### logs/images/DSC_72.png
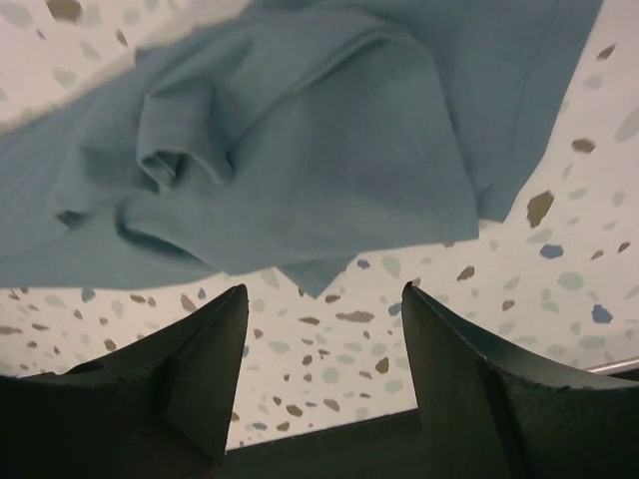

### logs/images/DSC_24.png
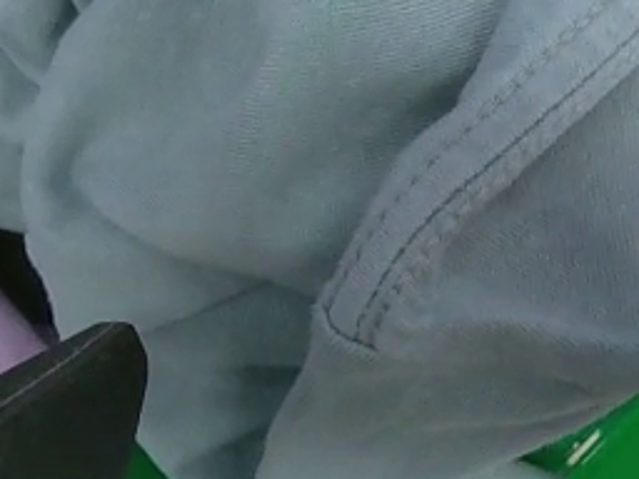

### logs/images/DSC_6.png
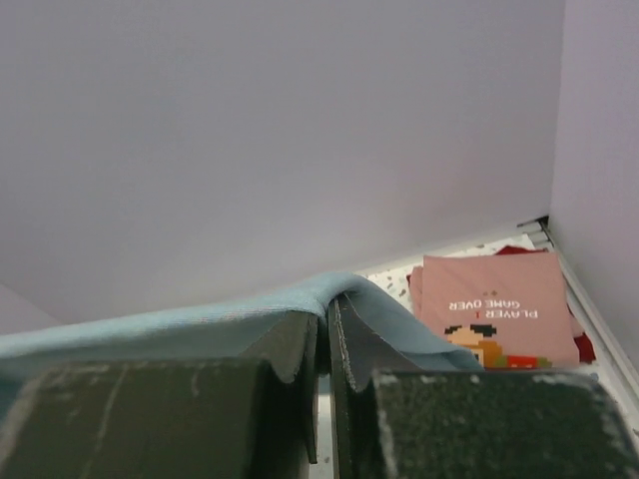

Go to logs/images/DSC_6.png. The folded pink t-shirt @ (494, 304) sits 0.666 metres from the camera.
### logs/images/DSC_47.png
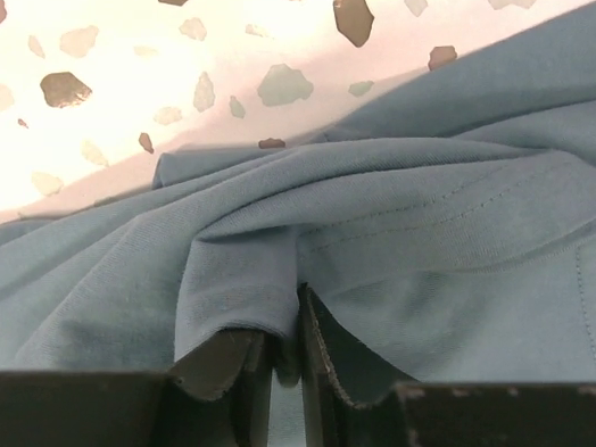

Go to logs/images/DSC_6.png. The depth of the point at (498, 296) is 0.673 metres.
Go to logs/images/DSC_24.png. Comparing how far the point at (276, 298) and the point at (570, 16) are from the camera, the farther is the point at (276, 298).
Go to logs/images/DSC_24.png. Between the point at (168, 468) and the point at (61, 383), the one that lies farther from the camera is the point at (168, 468).
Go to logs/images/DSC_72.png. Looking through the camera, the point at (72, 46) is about 0.243 metres away.
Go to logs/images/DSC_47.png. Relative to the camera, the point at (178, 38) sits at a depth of 0.163 metres.
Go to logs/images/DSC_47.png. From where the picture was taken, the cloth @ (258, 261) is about 0.142 metres away.
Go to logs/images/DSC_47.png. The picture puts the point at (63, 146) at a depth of 0.183 metres.
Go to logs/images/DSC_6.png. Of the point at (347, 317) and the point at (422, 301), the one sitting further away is the point at (422, 301).
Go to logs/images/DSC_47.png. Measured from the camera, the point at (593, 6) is 0.146 metres away.
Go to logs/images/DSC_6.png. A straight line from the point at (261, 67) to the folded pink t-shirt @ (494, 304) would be 0.534 metres long.
